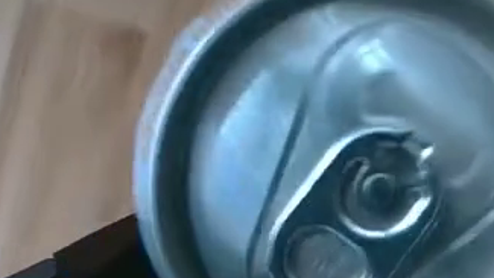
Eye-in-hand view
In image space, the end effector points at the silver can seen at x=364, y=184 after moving up.
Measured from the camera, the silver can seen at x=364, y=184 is 72 millimeters away.
